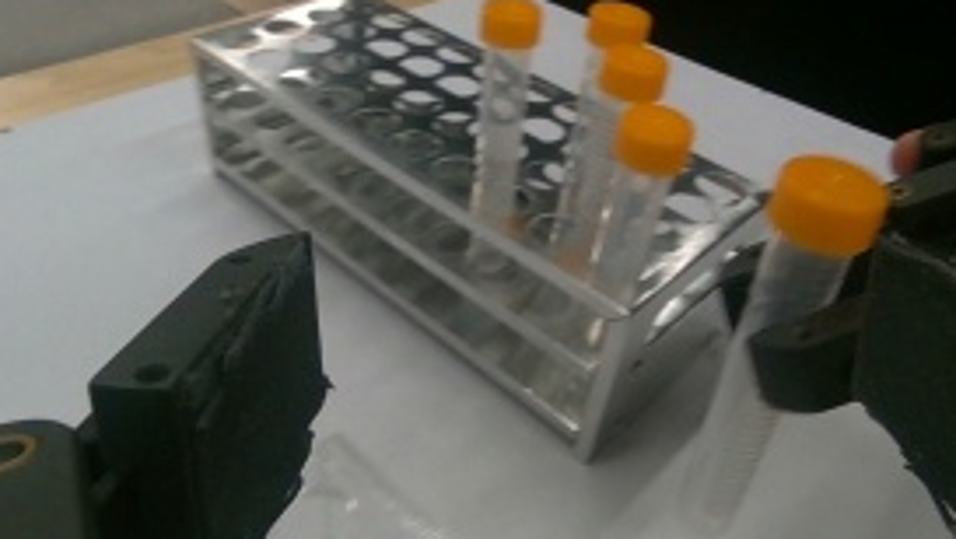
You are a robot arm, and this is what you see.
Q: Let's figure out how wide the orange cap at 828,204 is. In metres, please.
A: 0.021 m
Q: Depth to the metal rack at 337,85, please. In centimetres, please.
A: 31.9 cm
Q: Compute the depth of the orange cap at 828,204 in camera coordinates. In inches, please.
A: 5.6 in
